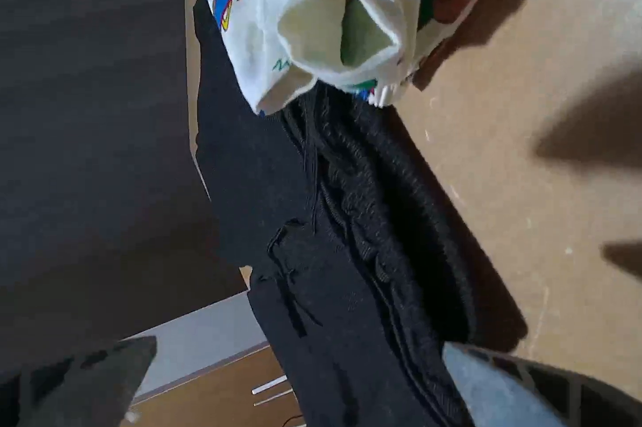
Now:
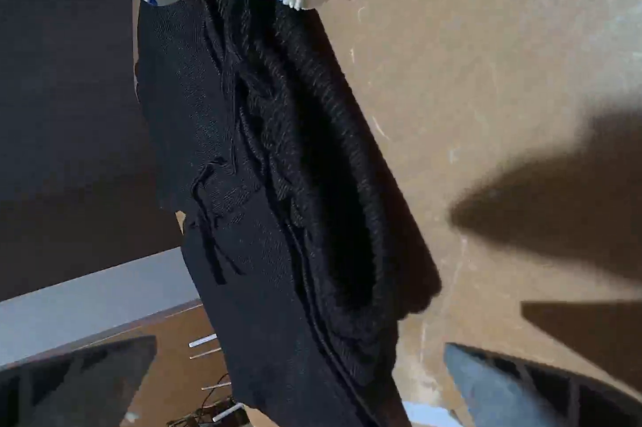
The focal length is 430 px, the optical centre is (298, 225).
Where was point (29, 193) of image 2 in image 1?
[87, 253]
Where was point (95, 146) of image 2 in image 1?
[148, 204]
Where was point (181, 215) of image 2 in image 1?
[248, 269]
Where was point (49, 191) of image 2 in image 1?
[106, 250]
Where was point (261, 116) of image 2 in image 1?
[342, 188]
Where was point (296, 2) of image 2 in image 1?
[380, 102]
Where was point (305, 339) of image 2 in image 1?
[397, 385]
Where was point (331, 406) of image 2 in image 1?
out of view
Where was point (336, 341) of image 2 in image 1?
[432, 385]
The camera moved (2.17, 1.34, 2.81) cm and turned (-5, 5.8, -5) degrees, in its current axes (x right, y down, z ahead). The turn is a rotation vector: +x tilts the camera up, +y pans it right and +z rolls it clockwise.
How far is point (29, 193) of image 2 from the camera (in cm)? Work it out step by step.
In image 1: (87, 253)
Lens distortion: too large to triangulate
Depth ≈ 200.7 cm
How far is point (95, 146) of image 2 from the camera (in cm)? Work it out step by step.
In image 1: (148, 204)
Lens distortion: small
Corrected for the turn = (148, 204) rotated by (5, -5.8, 5) degrees = (100, 149)
Parallax in x = 100 − 95 = 5 px, too small to triangulate
Depth ≈ 184.0 cm
